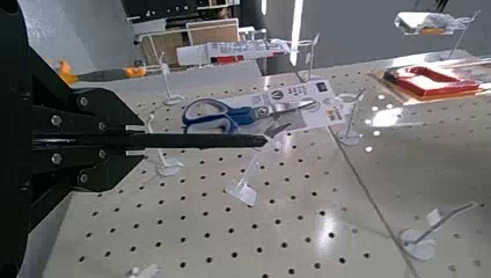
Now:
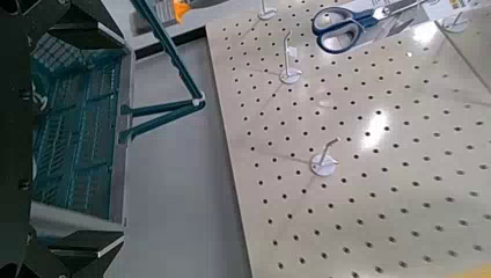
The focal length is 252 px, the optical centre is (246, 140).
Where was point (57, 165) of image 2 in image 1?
out of view
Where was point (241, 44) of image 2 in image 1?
hidden
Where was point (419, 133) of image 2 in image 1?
[296, 262]
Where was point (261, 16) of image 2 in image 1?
[165, 101]
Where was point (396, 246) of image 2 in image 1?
out of view
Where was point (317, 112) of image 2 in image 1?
[184, 217]
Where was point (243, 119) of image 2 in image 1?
[92, 213]
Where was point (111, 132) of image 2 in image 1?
out of view
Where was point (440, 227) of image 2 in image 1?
out of view
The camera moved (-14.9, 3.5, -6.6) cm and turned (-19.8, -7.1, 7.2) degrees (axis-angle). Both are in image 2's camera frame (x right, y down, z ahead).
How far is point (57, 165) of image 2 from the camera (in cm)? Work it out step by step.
Same point in image 1: out of view, so can't triangulate
Depth ≈ 33.3 cm
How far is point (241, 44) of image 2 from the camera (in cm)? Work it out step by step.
Same point in image 1: hidden, so can't triangulate
Depth ≈ 51.0 cm
